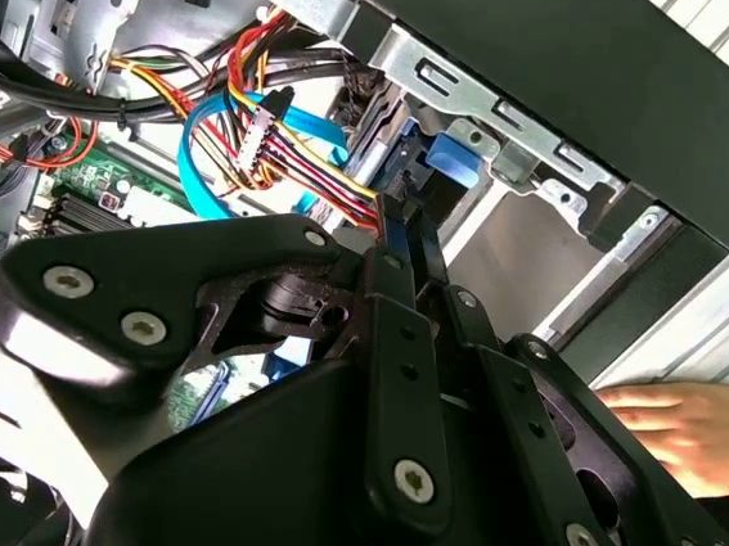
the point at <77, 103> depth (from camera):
235 millimetres
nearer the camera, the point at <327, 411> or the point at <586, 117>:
The point at <327, 411>
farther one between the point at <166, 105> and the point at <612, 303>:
The point at <166, 105>
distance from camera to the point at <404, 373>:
86 millimetres
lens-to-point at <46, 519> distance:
340 millimetres
